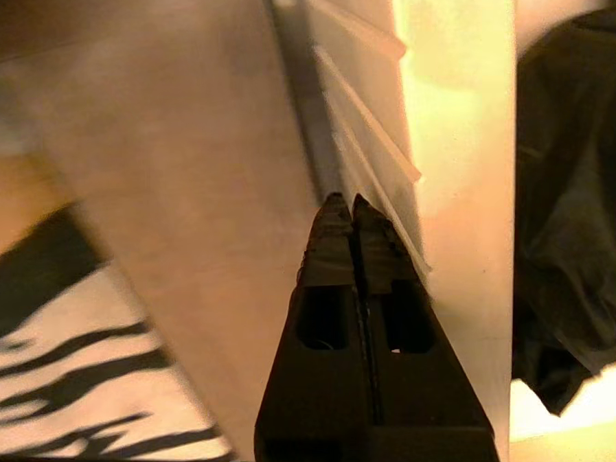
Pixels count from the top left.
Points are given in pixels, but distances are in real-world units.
[request] Tell me how far it is between point <222, 437> and point <289, 32>. Round it. Answer in a sentence.
[reply] It's about 66 cm.
[request] How much distance separates the camera from point <150, 210>? Round it. Answer in a sentence.
[reply] Point <150, 210> sits about 54 cm away.
[request] From where the camera stands, is point <222, 437> or point <289, 32> closer? Answer in a sentence.
[reply] Point <289, 32> is closer.
